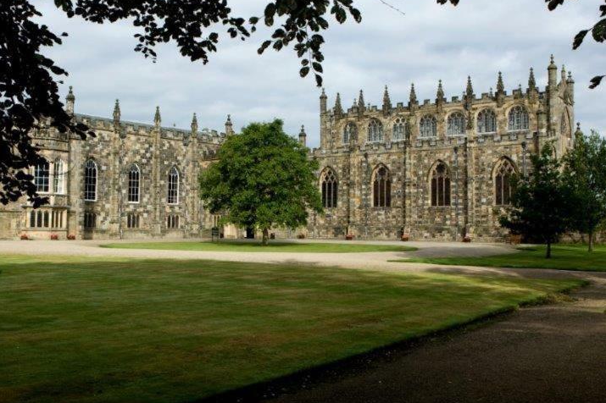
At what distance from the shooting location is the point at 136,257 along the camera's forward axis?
83.5ft

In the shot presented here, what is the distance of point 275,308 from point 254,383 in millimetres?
5001

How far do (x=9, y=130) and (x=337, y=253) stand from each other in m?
25.7

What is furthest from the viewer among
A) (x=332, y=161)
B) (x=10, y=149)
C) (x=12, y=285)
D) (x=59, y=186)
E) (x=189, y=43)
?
(x=332, y=161)

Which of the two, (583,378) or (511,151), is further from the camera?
(511,151)

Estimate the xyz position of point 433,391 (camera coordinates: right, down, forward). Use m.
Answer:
(1.43, 2.09, 6.56)

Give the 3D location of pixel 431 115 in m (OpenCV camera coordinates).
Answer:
(15.49, -10.42, 69.98)

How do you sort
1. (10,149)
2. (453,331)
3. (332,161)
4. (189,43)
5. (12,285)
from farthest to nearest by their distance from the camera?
(332,161), (12,285), (453,331), (189,43), (10,149)

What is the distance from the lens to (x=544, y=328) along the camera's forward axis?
10.4 meters

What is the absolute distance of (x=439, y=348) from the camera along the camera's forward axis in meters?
8.61

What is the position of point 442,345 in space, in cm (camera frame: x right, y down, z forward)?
(206, 213, 878)

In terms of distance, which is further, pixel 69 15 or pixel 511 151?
pixel 511 151

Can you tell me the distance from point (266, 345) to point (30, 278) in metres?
10.8

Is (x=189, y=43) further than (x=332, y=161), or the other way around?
(x=332, y=161)

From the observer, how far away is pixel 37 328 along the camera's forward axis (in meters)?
9.01

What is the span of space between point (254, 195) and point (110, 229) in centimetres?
2115

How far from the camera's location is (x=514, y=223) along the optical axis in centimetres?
3252

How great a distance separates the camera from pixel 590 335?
975 cm

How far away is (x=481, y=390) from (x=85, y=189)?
174 feet

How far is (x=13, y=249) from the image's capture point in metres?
30.8

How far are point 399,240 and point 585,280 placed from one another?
3621 centimetres

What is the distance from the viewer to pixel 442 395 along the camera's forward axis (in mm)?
6412

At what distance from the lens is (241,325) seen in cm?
956
